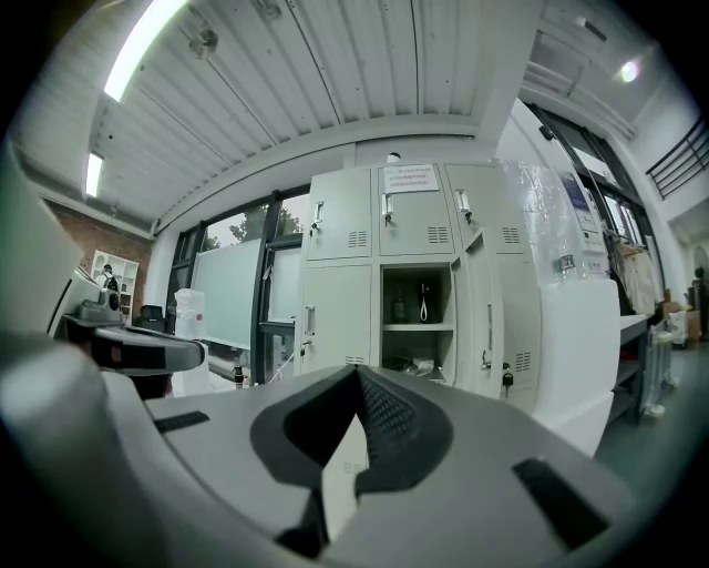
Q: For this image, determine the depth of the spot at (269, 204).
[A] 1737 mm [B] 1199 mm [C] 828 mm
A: A
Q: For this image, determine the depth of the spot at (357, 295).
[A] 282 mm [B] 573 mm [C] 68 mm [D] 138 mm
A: B
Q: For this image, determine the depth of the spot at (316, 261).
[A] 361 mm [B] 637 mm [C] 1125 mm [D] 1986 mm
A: B
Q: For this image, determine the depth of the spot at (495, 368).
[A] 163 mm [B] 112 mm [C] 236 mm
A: C
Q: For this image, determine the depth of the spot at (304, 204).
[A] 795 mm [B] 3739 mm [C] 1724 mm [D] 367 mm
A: C
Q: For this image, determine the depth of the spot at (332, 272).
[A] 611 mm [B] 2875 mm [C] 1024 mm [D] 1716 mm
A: A
